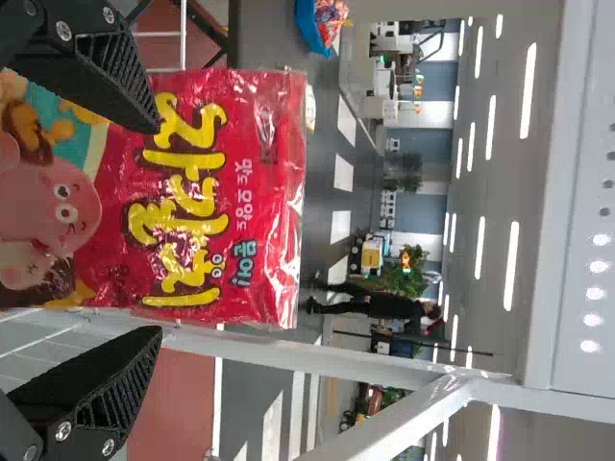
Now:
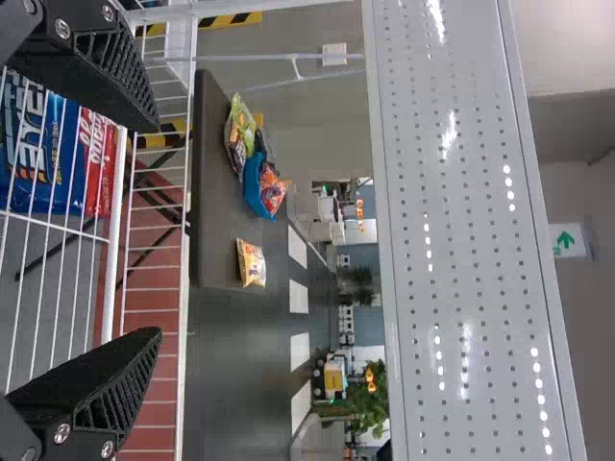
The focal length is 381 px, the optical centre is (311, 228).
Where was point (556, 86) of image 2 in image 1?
out of view
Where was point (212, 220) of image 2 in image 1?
[256, 30]
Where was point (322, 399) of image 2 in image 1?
[357, 273]
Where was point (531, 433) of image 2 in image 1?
out of view
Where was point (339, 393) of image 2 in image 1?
[374, 270]
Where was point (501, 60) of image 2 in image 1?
out of view
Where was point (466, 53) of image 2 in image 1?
out of view
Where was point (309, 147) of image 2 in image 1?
out of view
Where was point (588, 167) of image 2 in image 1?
out of view
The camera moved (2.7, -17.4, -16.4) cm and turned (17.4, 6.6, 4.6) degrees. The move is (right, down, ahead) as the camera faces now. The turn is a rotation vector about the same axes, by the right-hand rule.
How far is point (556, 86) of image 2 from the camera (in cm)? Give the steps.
Match in image 1: out of view, so can't triangulate
Depth by eye: about 159.9 cm
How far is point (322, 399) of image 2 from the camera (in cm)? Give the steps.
Match in image 1: (357, 273)
Lens distortion: small
With the camera's turn undone = (357, 273) rotated by (-17.4, -6.6, -4.6) degrees = (323, 395)
Parallax in y = 395 - 399 = -4 px, too small to triangulate
Depth by eye: about 762.8 cm
